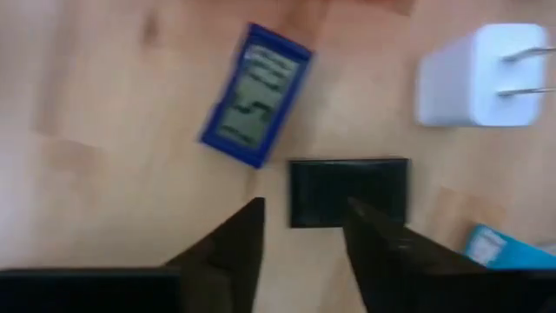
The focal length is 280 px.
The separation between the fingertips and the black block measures 38 millimeters.
